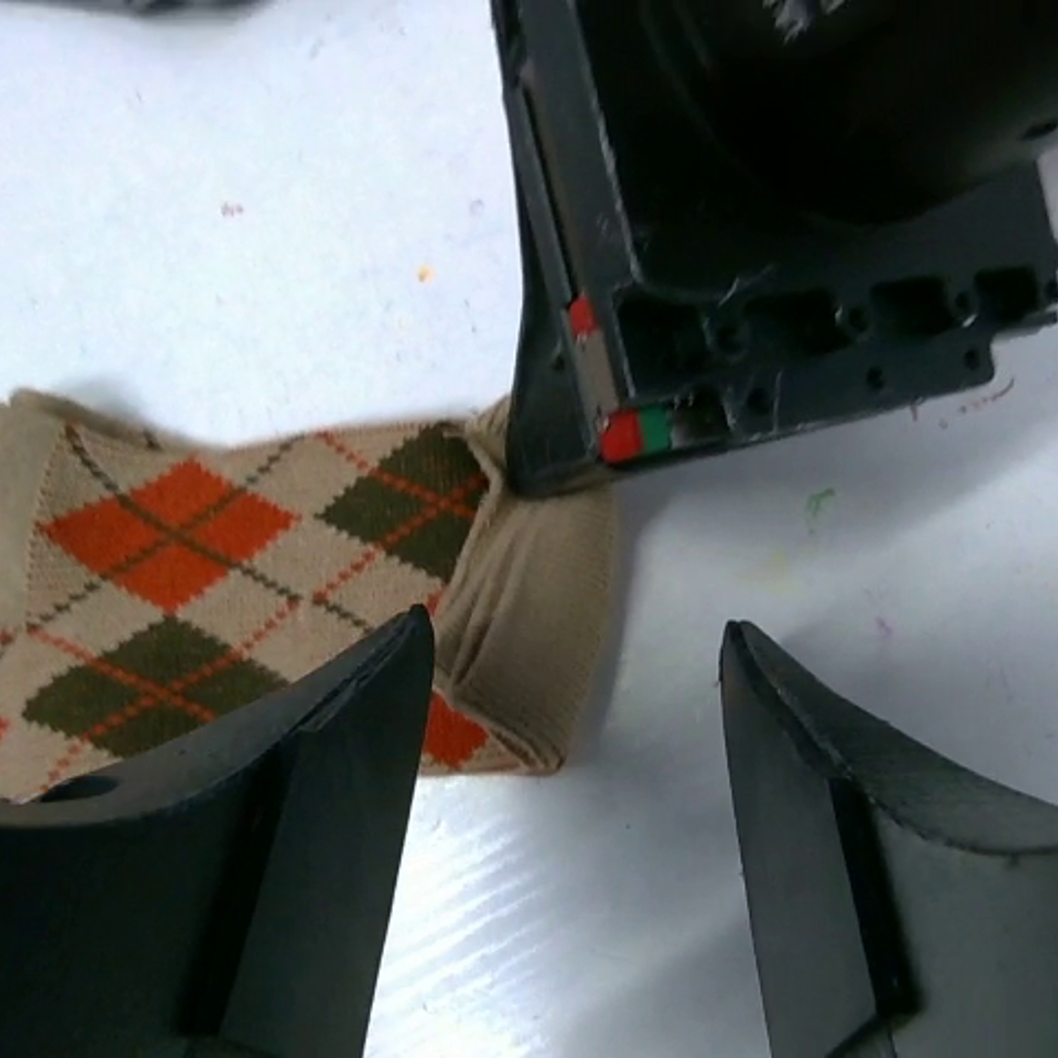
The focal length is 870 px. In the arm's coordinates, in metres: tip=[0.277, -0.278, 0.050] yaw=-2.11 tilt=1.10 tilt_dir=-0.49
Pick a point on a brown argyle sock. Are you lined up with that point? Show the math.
Brown argyle sock: pixel (120, 583)
Where the gripper would land, going straight down: (595, 651)
Gap right in the picture ~ -0.108 m
Gap up in the picture ~ 0.015 m
Picture right, in the arm's axes = (cos(yaw), sin(yaw)) = (cos(-2.11), sin(-2.11)) = (-0.513, -0.858)
Picture up, in the arm's axes = (-sin(yaw), cos(yaw)) = (0.858, -0.513)
Move = gap right * picture right + gap up * picture up = -0.108 * (-0.513, -0.858) + 0.015 * (0.858, -0.513) = (0.068, 0.085) m
Target = tip + move = (0.277, -0.278) + (0.068, 0.085) = (0.345, -0.193) m
Length of the move = sqrt(0.068**2 + 0.085**2) = 0.109 m
Lined up (within 0.02 m)? 0.109 >= 0.02, so no
